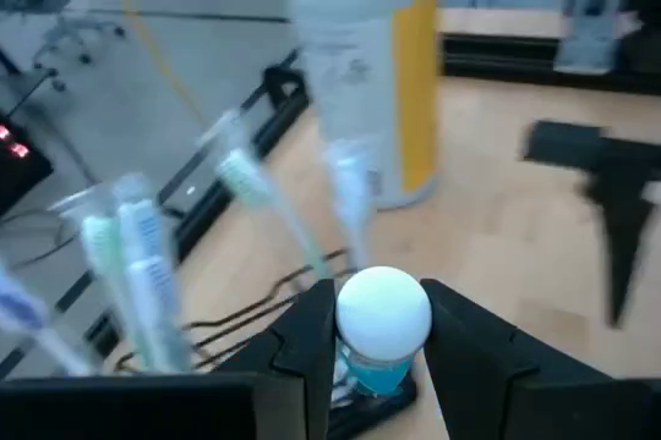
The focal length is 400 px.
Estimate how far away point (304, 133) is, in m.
0.477
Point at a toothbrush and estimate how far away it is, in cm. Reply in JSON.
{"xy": [4, 303], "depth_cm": 13.8}
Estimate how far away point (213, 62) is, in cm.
241.5
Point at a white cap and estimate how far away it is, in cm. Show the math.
Location: (382, 312)
Endpoints: (384, 267), (384, 361)
Size in pixels = 361 − 267 = 94 px
Real size ≈ 2.1 cm
Distance from the camera = focal length × real size ÷ size in pixels = 400 × 2.1 ÷ 94 = 8.9 cm
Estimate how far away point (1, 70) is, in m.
2.509
